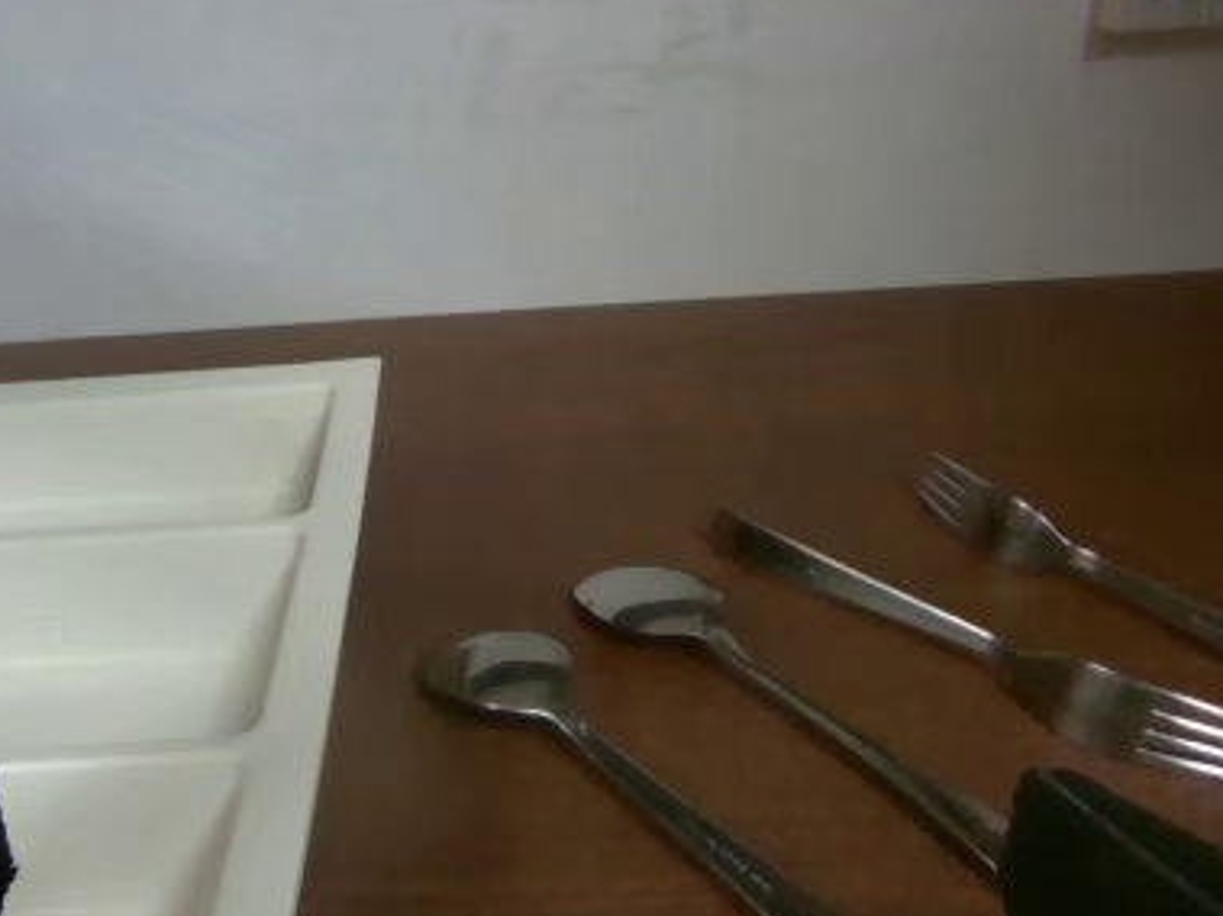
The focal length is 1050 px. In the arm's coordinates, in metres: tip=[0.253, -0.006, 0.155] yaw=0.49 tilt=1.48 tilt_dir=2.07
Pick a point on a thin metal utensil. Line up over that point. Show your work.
Thin metal utensil: at (1140, 724)
Where the gripper would land: below the picture
Offset right in the picture ≈ 0.187 m
Offset up in the picture ≈ 0.168 m
Picture right, in the arm's axes = (cos(yaw), sin(yaw)) = (cos(0.49), sin(0.49)) = (0.882, 0.471)
Picture up, in the arm's axes = (-sin(yaw), cos(yaw)) = (-0.471, 0.882)
Move = offset right · picture right + offset up · picture up = 0.187 · (0.882, 0.471) + 0.168 · (-0.471, 0.882) = (0.086, 0.236) m
Goal = tip + move = (0.253, -0.006) + (0.086, 0.236) = (0.339, 0.230) m
Length of the move = √(0.086² + 0.236²) = 0.251 m
Already lined up (within 0.02 m)? 0.251 ≥ 0.02, so no
